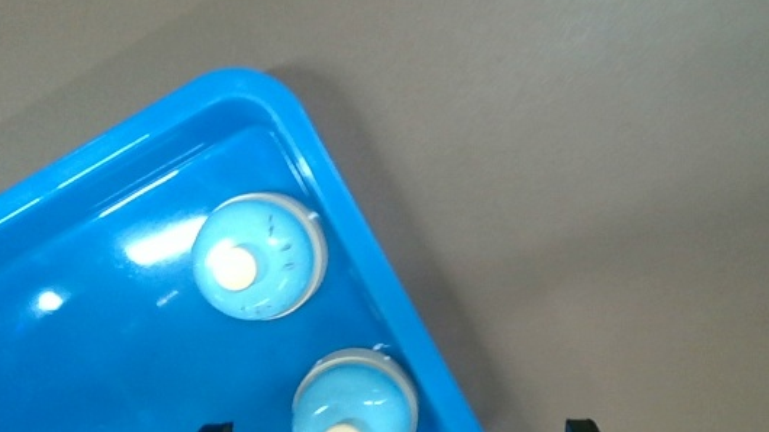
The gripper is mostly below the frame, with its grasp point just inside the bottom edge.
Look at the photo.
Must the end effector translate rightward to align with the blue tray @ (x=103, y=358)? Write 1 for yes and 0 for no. 0
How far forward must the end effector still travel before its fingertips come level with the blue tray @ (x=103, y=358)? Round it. About 14 centimetres along the axis.
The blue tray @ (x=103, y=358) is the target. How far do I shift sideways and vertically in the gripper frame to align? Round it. The gripper should go 17 centimetres to the left and 3 centimetres down.
